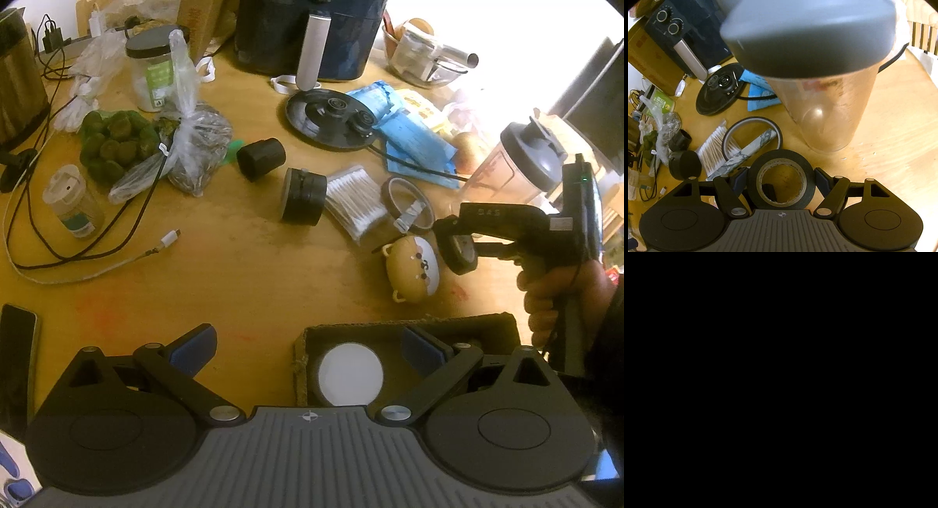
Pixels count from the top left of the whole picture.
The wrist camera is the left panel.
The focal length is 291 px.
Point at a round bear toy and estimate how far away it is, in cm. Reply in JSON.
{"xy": [413, 272], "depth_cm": 27.4}
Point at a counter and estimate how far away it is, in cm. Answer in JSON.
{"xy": [242, 282], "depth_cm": 28.9}
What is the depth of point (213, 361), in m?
0.25
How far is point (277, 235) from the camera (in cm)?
31.8
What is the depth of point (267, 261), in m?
0.30
